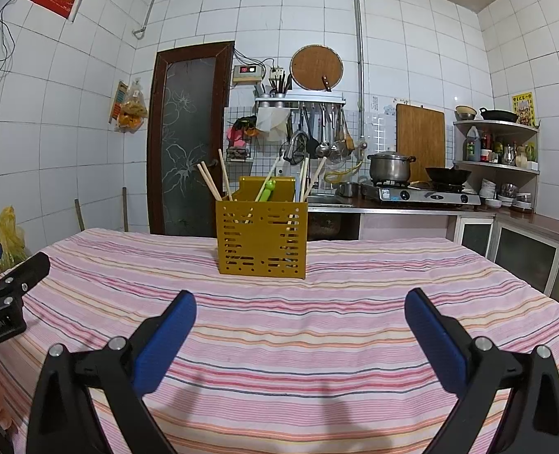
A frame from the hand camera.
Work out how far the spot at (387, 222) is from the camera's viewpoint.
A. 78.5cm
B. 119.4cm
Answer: B.
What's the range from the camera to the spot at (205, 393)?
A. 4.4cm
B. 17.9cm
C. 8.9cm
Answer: B.
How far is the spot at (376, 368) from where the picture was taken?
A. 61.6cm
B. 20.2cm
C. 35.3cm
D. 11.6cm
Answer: B.
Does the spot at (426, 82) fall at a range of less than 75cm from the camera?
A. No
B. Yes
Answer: A.
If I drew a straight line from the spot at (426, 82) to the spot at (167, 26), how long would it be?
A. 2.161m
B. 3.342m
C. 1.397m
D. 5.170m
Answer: A.
